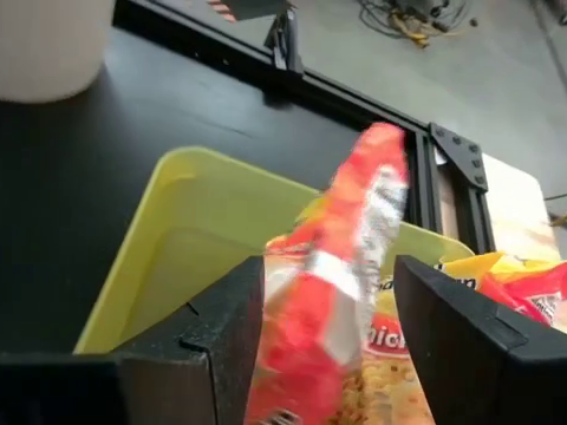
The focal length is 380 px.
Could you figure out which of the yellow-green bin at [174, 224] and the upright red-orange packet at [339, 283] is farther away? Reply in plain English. Between the yellow-green bin at [174, 224] and the upright red-orange packet at [339, 283], the more distant from the lens is the yellow-green bin.
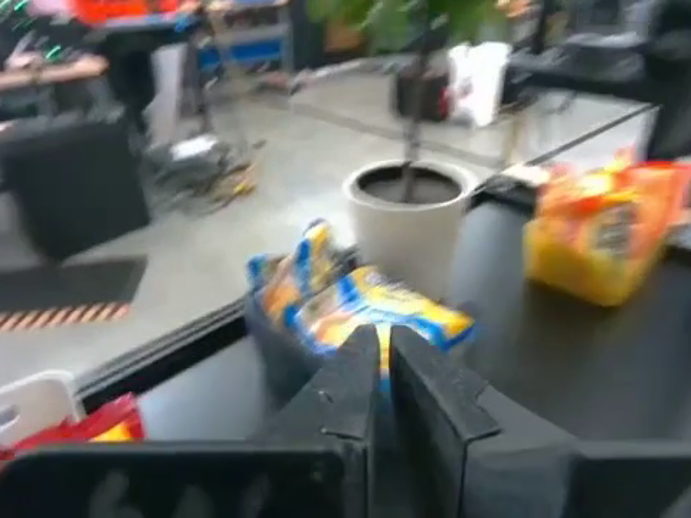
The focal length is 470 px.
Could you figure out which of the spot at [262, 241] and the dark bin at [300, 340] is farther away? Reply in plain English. Between the spot at [262, 241] and the dark bin at [300, 340], the more distant from the lens is the spot at [262, 241].
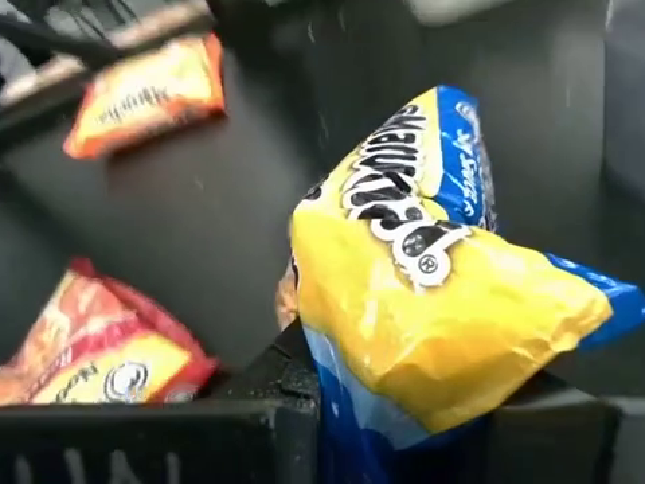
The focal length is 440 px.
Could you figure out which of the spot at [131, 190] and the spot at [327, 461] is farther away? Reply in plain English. Between the spot at [131, 190] and the spot at [327, 461], the more distant from the lens is the spot at [131, 190].
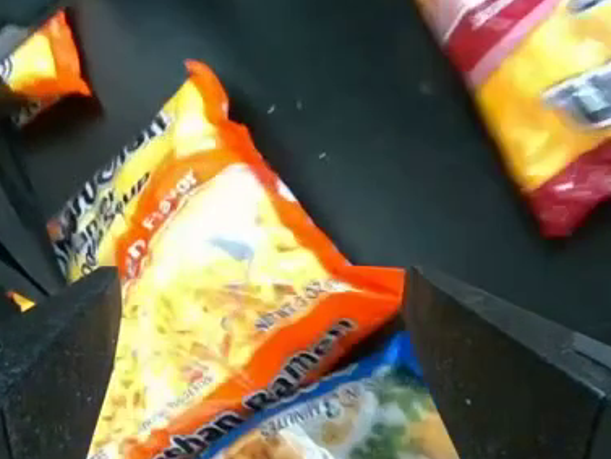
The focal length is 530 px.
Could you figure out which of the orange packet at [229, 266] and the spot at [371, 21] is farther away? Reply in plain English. Between the orange packet at [229, 266] and the spot at [371, 21], the more distant from the lens is the spot at [371, 21].
